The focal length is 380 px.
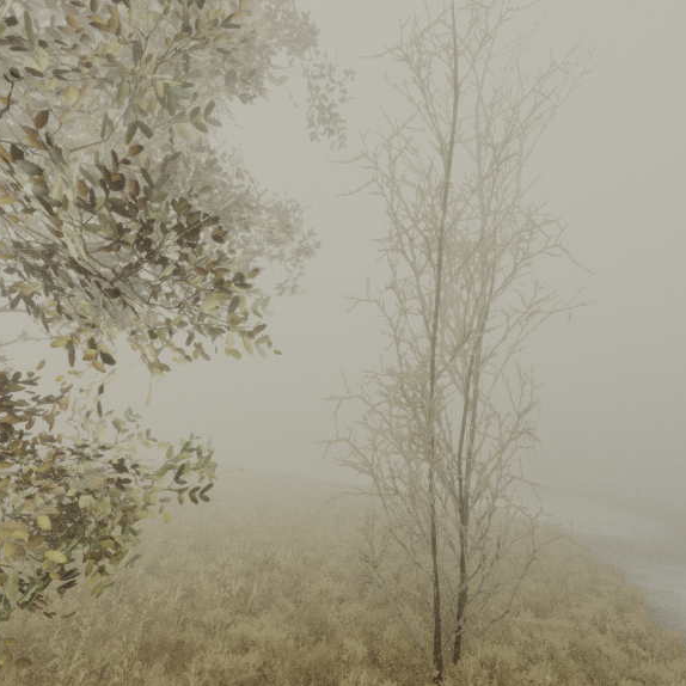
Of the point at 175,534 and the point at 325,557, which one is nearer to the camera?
the point at 325,557

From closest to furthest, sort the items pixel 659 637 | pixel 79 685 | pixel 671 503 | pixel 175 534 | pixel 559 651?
pixel 79 685 → pixel 559 651 → pixel 659 637 → pixel 175 534 → pixel 671 503

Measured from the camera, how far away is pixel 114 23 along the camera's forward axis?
8.05 ft

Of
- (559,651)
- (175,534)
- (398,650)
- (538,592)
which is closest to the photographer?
(398,650)

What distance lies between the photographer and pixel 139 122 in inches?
112

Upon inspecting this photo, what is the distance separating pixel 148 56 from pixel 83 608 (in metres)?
8.09

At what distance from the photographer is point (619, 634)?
8.70 meters

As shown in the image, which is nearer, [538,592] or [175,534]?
[538,592]

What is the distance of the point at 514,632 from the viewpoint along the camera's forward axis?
7553mm

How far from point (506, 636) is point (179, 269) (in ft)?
31.0

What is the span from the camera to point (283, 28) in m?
7.32

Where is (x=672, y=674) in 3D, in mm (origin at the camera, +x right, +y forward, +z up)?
(5618, 6567, -5649)

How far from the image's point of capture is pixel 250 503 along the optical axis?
739 inches

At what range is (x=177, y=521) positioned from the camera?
1462 centimetres

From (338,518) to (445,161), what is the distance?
16062 millimetres

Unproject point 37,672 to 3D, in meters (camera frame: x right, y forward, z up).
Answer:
(-4.20, 5.43, -4.52)

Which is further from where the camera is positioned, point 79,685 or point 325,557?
point 325,557

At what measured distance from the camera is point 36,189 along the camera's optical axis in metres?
2.51

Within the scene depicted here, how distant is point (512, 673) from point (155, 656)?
580 centimetres

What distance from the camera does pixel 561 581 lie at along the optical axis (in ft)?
40.4

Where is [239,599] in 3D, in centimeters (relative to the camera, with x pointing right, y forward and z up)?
(-219, 826, -542)
